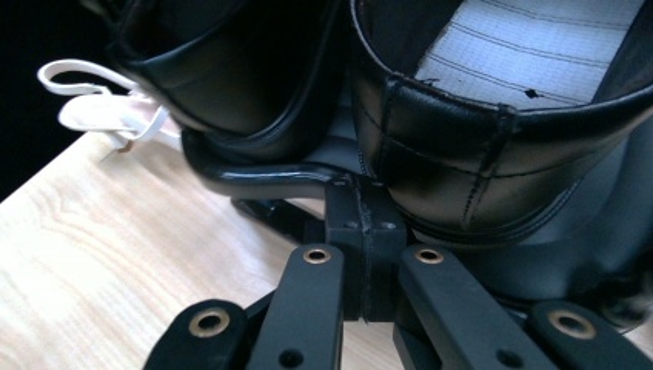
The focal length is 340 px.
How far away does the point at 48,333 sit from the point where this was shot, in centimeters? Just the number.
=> 28.7
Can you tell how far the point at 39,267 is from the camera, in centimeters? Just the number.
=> 33.0
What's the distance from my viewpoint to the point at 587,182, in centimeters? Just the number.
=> 13.8
